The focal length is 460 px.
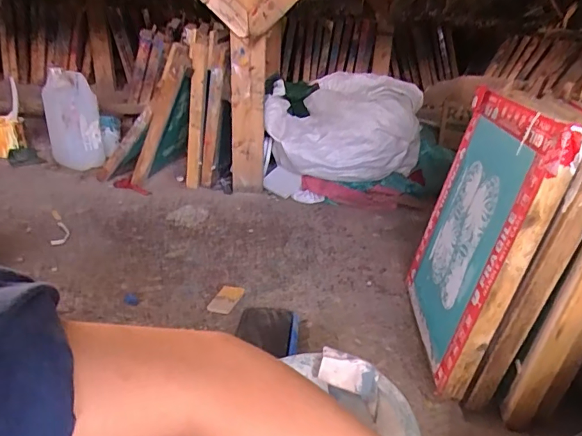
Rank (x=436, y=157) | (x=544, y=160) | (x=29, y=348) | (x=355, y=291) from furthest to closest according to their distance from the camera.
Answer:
(x=436, y=157) > (x=355, y=291) > (x=544, y=160) > (x=29, y=348)

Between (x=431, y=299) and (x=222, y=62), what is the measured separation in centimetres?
95.4

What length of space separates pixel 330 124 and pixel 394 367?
0.843 meters

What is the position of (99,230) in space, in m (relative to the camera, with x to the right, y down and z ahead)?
(-0.541, 0.035, 1.334)

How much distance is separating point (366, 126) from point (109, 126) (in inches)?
37.17

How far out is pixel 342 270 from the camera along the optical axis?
1.121 meters

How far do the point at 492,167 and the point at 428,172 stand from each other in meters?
0.872

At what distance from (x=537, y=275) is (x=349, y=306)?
454mm

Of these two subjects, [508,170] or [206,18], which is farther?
[206,18]

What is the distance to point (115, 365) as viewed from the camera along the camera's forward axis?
20.1 centimetres

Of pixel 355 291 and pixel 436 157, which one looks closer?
pixel 355 291

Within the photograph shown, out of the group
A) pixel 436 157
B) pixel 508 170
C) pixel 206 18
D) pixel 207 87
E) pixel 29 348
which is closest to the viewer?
pixel 29 348

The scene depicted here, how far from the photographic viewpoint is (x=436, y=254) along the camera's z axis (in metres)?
0.916

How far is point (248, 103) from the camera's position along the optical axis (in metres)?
1.366

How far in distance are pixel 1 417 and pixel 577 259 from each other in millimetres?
655

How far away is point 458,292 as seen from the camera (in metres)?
0.779

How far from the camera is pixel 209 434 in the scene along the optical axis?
20.7 cm

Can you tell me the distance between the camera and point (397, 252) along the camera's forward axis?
3.986ft

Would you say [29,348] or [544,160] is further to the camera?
[544,160]

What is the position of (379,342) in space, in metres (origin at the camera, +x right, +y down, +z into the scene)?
(0.180, 0.250, 0.910)

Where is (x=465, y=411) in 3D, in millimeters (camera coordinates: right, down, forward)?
(293, 325, 750)

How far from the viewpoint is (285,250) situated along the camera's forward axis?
1212 mm

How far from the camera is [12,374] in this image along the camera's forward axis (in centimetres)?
17.0
